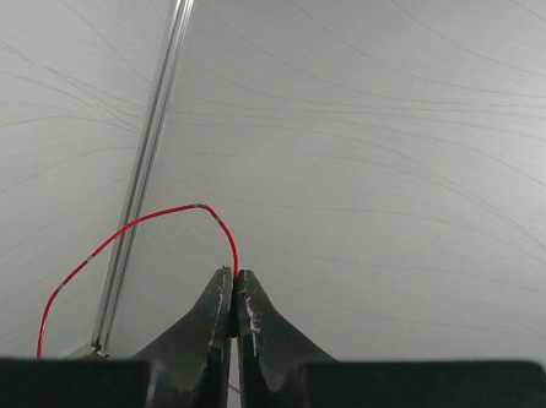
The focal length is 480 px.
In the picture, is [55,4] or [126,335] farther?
[126,335]

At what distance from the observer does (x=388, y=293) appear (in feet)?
2.79

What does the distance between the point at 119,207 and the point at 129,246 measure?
0.11 meters

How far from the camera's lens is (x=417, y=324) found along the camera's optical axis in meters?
0.84

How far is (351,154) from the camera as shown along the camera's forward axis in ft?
2.72

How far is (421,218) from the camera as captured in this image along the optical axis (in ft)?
2.66

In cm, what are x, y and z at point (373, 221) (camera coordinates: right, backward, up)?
(17.0, -83.7, -3.0)

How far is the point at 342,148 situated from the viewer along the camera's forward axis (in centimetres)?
83.3

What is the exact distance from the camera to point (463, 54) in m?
0.75

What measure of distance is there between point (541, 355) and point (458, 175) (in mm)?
318

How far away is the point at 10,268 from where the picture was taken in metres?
0.74

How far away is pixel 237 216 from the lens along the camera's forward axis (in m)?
0.92

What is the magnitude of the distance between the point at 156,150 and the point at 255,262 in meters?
0.30

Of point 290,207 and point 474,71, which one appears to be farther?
point 290,207

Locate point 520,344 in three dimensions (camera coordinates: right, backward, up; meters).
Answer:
(0.398, -0.794, -0.228)

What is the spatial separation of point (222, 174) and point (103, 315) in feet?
1.51

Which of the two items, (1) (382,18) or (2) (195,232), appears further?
(2) (195,232)
